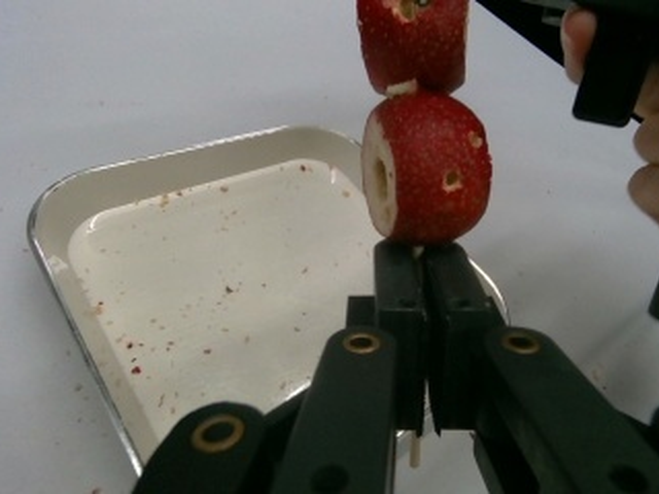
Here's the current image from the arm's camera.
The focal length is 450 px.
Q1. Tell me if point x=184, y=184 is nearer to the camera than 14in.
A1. yes

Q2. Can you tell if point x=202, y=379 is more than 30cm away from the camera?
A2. no

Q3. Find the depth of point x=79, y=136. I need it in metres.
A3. around 0.221m

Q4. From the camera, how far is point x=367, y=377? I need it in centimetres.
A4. around 6.3cm

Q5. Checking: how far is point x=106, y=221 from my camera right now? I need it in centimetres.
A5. around 19.1cm

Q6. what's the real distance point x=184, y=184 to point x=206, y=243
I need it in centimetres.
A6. around 3.4cm

